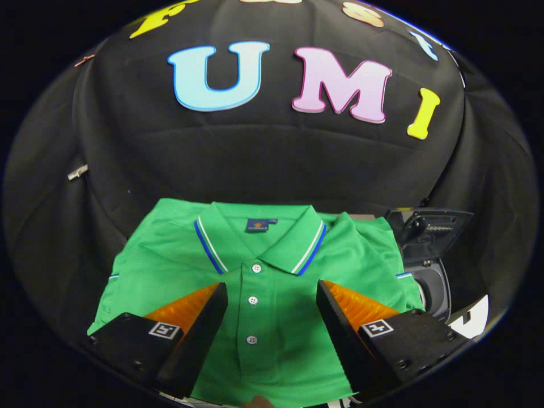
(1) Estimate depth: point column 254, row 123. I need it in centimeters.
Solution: The camera is 56.2cm from point column 254, row 123.
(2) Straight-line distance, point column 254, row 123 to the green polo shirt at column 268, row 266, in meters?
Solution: 0.538m
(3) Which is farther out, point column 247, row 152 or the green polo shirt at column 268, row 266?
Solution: Point column 247, row 152, I'd say.
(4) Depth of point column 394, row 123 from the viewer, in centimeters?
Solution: It's about 55.6cm away.
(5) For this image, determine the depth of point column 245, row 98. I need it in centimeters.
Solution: Its depth is about 49.2cm.
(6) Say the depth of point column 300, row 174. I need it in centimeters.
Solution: It's about 70.8cm away.
